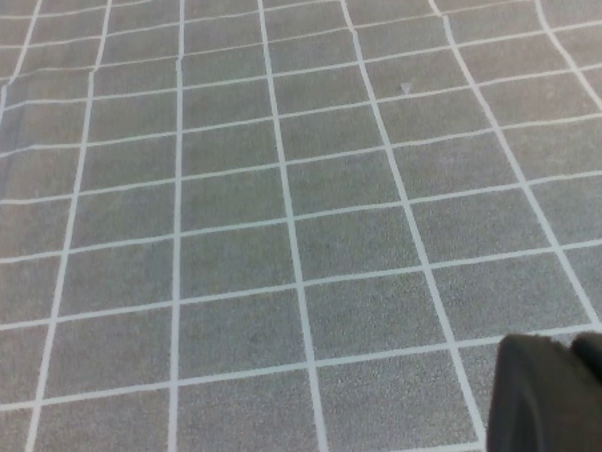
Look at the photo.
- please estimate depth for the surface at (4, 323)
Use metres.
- approx. 0.32 metres
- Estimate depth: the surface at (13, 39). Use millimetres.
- approx. 514 millimetres
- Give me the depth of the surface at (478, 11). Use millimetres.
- approx. 465 millimetres
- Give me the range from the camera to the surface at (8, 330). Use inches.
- approx. 13 inches
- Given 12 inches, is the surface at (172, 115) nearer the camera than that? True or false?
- false
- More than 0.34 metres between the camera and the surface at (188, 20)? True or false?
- true
